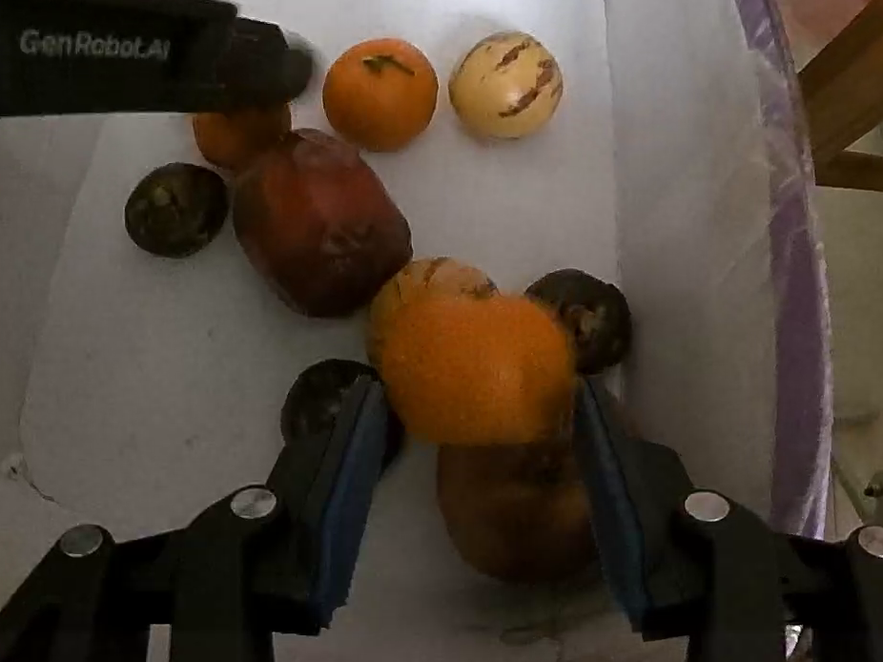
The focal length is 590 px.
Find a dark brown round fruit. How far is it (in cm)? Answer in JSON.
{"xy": [174, 213], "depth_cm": 19.5}
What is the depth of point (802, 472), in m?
0.092
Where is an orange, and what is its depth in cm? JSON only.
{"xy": [380, 83], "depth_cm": 20.7}
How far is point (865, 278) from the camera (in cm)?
76.9
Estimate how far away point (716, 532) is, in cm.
6.8
